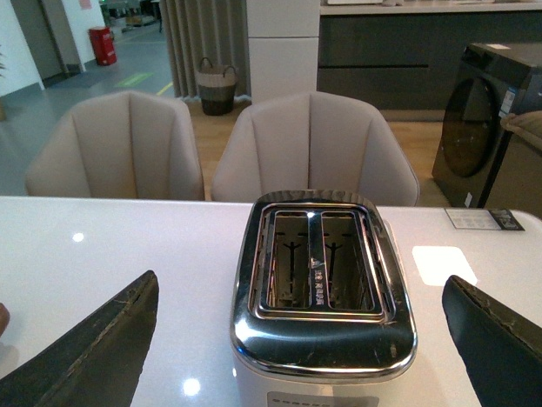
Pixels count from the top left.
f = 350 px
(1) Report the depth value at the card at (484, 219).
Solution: Along the camera's viewing axis, the card at (484, 219) is 71.3 centimetres out.
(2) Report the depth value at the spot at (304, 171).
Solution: Along the camera's viewing axis, the spot at (304, 171) is 93.1 centimetres out.
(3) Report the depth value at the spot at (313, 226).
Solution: Along the camera's viewing axis, the spot at (313, 226) is 39.1 centimetres out.
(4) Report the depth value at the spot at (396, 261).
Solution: Along the camera's viewing axis, the spot at (396, 261) is 33.7 centimetres out.
